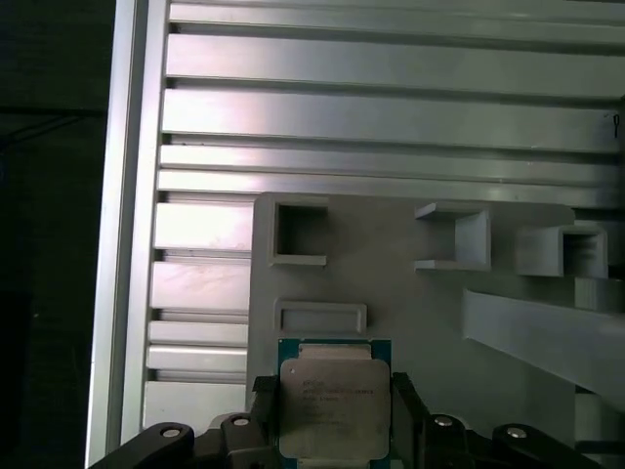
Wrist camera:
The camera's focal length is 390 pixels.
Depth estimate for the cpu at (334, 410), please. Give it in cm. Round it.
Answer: 15 centimeters
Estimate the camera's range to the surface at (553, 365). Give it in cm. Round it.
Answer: 16 centimeters
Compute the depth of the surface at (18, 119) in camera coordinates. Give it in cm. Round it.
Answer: 103 centimeters
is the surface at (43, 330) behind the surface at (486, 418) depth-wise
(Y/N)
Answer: Y
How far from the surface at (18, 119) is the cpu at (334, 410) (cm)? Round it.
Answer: 124 centimeters
